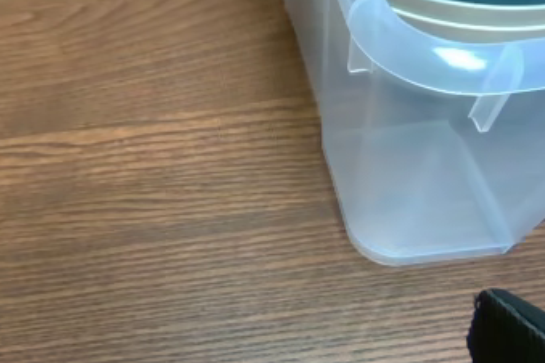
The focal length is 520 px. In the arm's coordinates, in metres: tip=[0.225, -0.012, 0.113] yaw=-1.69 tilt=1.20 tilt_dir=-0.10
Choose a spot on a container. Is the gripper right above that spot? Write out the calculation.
Container: pixel (471, 175)
Going straight down, the gripper lands: below the picture
Gap right in the picture ≈ 0.086 m
Gap up in the picture ≈ 0.070 m
Picture right, in the arm's axes = (cos(yaw), sin(yaw)) = (cos(-1.69), sin(-1.69)) = (-0.119, -0.993)
Picture up, in the arm's axes = (-sin(yaw), cos(yaw)) = (0.993, -0.119)
Move = gap right * picture right + gap up * picture up = 0.086 * (-0.119, -0.993) + 0.070 * (0.993, -0.119) = (0.059, -0.094) m
New position = tip + move = (0.225, -0.012) + (0.059, -0.094) = (0.284, -0.106) m
Distance to move = sqrt(0.059^2 + (-0.094)^2) = 0.111 m
Lined up (within 0.02 m)? 0.111 >= 0.02, so no
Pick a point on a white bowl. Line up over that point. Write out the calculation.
White bowl: pixel (465, 13)
Going straight down, the gripper lands: below the picture
Gap right in the picture ≈ 0.103 m
Gap up in the picture ≈ 0.146 m
Picture right, in the arm's axes = (cos(yaw), sin(yaw)) = (cos(-1.69), sin(-1.69)) = (-0.119, -0.993)
Picture up, in the arm's axes = (-sin(yaw), cos(yaw)) = (0.993, -0.119)
Move = gap right * picture right + gap up * picture up = 0.103 * (-0.119, -0.993) + 0.146 * (0.993, -0.119) = (0.133, -0.120) m
New position = tip + move = (0.225, -0.012) + (0.133, -0.120) = (0.358, -0.132) m
Distance to move = sqrt(0.133^2 + (-0.120)^2) = 0.179 m
Lined up before the move (within 0.02 m)? 0.179 >= 0.02, so no
